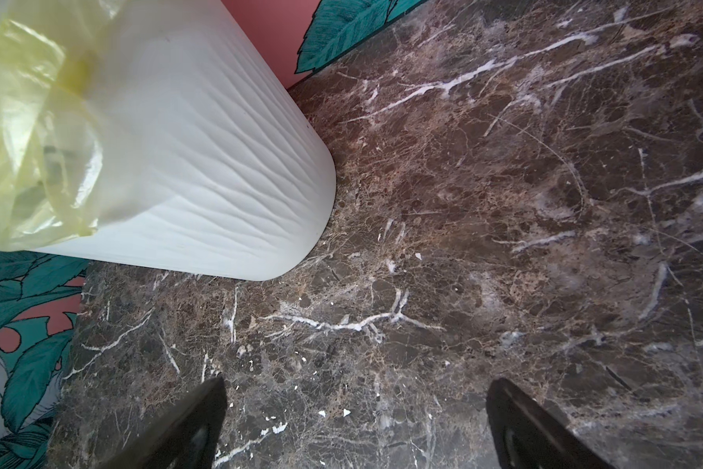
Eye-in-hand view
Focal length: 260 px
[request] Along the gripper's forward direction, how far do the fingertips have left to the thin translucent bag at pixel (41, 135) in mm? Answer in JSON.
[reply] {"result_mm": 55}
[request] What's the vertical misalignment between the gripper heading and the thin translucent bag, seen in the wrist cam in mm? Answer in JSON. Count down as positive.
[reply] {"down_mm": -75}
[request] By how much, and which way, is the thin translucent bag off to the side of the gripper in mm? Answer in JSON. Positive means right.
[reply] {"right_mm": -135}
